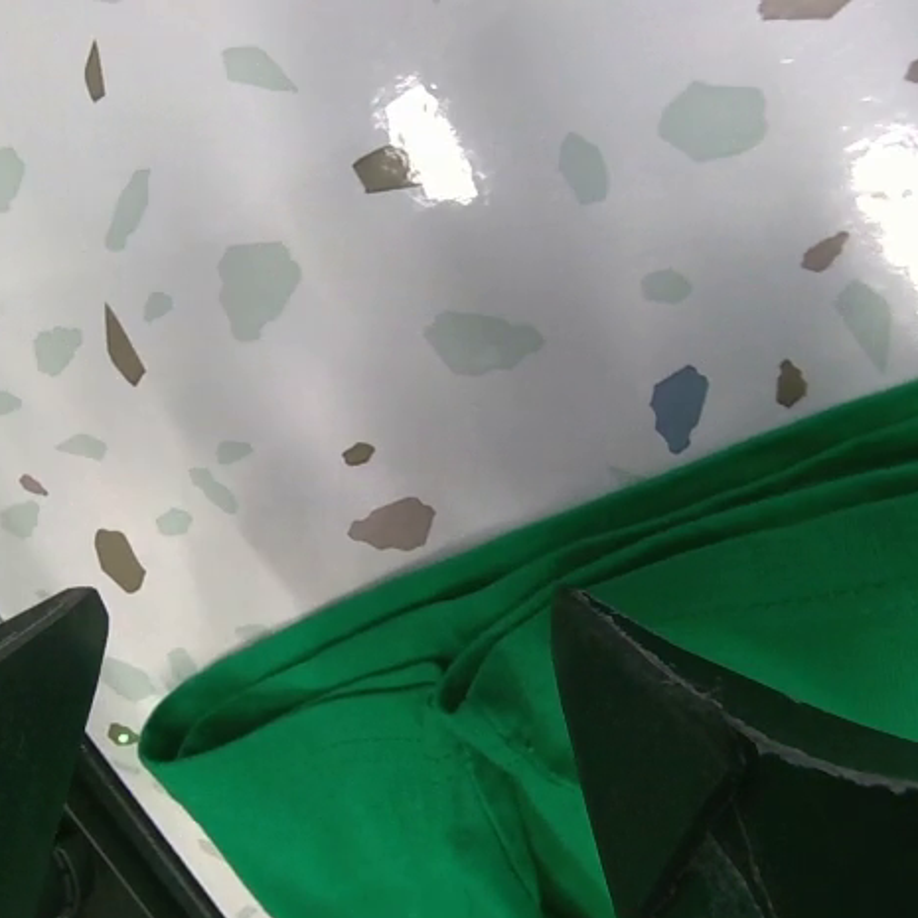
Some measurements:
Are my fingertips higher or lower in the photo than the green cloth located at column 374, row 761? higher
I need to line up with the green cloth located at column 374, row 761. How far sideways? right 0.4 inches
